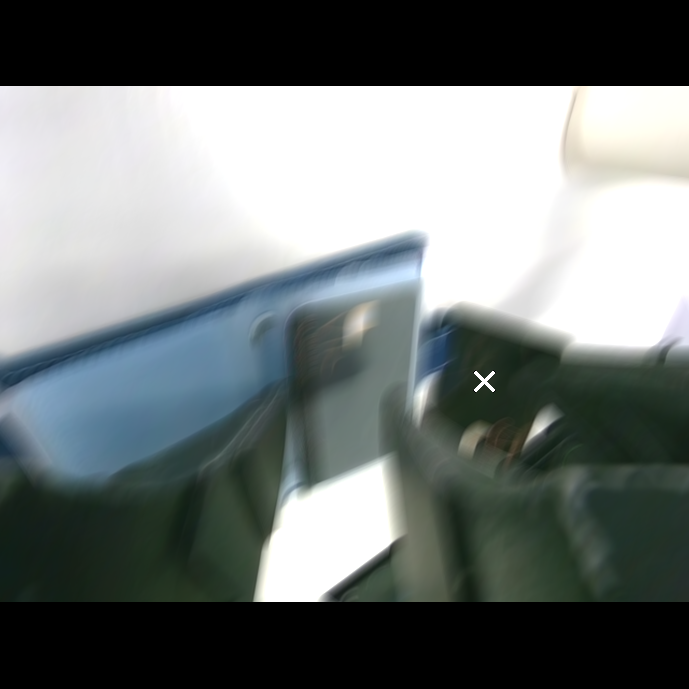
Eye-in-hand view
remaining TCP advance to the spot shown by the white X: 32 millimetres
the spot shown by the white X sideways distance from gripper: Right 71 millimetres
